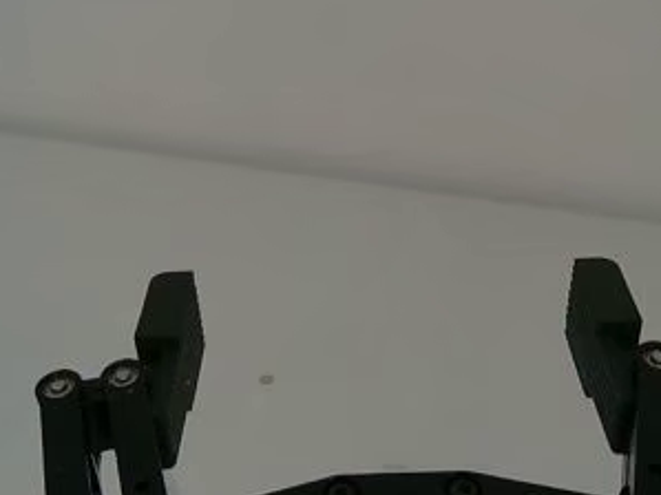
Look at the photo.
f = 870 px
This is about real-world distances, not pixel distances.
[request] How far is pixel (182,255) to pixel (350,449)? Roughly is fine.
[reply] Best guess: 0.14 metres.
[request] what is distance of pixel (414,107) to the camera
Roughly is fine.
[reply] About 0.43 metres.
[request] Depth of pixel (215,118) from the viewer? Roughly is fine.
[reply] It's roughly 0.47 metres from the lens.
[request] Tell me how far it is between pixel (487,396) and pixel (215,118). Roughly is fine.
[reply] roughly 0.22 metres
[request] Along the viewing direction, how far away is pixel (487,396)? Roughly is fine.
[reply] I'd say 0.34 metres.
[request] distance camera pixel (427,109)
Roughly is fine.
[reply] I'd estimate 0.43 metres.
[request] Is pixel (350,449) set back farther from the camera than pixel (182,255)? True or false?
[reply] false
